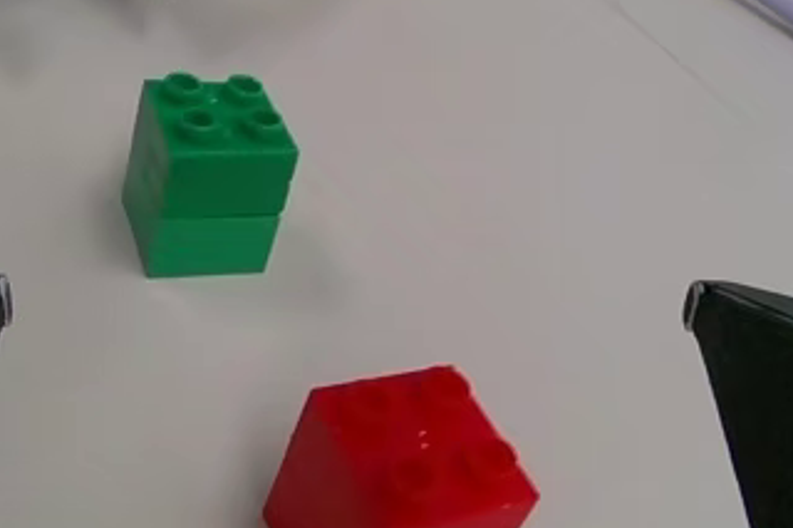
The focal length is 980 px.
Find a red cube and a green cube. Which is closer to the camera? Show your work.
Red cube: at (397, 497), depth ≈ 15.7 cm
Green cube: at (211, 142), depth ≈ 22.2 cm
Comparison: 15.7 < 22.2
Answer: red cube
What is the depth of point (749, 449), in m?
0.090
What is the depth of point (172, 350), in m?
0.221
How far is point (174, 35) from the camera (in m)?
0.323
